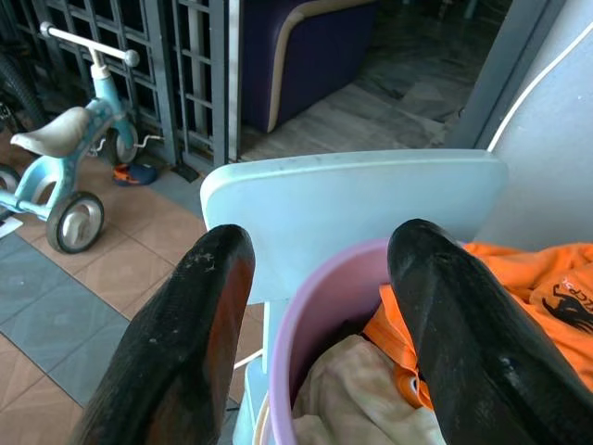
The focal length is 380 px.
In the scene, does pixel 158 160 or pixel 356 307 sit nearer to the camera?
pixel 356 307

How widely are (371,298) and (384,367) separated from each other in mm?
83

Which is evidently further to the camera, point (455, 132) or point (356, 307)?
point (455, 132)

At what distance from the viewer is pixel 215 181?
14.39 inches

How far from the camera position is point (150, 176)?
1.19 metres

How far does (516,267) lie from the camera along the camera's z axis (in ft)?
1.15

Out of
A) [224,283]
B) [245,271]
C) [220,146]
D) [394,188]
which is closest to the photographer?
[224,283]

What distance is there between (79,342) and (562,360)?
3.291 feet

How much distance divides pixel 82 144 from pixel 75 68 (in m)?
0.47

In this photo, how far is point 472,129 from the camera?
0.75 metres

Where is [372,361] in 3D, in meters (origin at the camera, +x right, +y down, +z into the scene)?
(0.070, 0.136, 0.367)

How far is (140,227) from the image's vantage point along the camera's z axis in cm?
108.0

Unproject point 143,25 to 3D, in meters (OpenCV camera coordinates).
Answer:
(-0.432, -0.539, 1.034)

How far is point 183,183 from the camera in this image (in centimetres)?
122.5

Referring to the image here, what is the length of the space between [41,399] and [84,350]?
4.52 inches

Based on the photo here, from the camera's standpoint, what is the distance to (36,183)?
1001 mm

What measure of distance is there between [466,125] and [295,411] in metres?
0.64

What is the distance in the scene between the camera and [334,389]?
34.9 cm

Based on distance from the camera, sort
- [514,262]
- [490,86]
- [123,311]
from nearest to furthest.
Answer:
[514,262], [490,86], [123,311]

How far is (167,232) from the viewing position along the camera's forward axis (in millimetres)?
1079

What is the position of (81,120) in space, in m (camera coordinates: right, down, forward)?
(-0.596, -0.276, 1.022)

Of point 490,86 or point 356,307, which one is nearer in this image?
point 356,307

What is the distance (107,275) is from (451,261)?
3.440 ft
